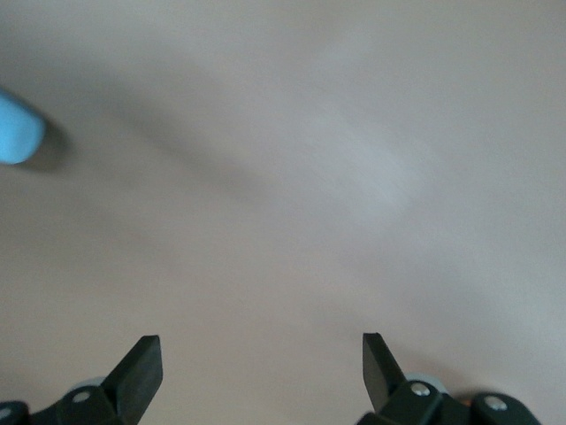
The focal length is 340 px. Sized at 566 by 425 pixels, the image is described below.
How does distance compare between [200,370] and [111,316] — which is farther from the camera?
[200,370]

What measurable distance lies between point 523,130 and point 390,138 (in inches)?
6.53

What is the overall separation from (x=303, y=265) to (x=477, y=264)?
0.237 metres

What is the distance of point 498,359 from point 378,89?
0.437m

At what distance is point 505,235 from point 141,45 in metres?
0.494

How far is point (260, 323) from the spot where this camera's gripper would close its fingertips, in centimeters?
30.5

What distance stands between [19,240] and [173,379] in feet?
0.859

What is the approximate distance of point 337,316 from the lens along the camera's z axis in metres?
0.463

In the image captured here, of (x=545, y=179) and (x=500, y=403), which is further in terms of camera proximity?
(x=545, y=179)

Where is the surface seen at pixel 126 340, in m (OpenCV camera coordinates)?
(-0.207, 0.165, 0.444)

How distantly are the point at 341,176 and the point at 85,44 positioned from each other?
0.304m

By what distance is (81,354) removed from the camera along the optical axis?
0.444 metres

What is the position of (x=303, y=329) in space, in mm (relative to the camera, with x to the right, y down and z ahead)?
(25, 157, 464)

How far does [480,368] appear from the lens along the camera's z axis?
51.3cm

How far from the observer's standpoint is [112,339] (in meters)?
0.442

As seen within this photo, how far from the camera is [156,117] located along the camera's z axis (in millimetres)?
368

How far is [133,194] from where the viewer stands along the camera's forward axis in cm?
39.0

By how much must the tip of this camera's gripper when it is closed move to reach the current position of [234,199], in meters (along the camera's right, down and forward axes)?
(-0.048, -0.076, 0.240)

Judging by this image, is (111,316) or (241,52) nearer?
(241,52)

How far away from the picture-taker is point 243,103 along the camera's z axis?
0.373 meters

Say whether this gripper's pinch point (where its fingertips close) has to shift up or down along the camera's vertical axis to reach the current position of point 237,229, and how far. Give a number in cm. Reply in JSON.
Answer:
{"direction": "up", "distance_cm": 4.1}

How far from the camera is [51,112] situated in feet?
1.169

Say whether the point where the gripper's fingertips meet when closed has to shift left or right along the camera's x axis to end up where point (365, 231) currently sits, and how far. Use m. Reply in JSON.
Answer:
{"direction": "right", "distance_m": 0.112}

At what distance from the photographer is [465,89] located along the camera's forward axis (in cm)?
39.0

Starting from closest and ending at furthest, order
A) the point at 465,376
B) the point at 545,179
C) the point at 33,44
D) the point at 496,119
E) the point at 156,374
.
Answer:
the point at 156,374, the point at 33,44, the point at 496,119, the point at 545,179, the point at 465,376

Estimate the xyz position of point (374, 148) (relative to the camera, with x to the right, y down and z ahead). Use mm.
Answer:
(105, -77, 401)

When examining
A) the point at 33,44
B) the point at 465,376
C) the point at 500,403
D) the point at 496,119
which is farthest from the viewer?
the point at 465,376
